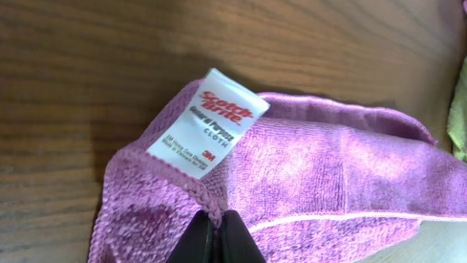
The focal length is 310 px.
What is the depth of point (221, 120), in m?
0.134
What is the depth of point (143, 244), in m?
0.133
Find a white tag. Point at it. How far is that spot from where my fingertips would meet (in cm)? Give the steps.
Where the fingertips would meet: pixel (211, 225), depth ≈ 9.5 cm
White tag: pixel (225, 108), depth ≈ 13.6 cm
Forward = object depth − fingertip depth = 13.6 − 9.5 = 4.1 cm
Right of the fingertips ≈ 0.6 cm
Down from the fingertips ≈ -3.7 cm
Total distance = √(forward² + right² + down²) = √(4.1² + 0.6² + (-3.7)²) = 5.6 cm
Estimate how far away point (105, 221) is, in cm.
12.6
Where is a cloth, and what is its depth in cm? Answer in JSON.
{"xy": [333, 176], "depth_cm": 20.4}
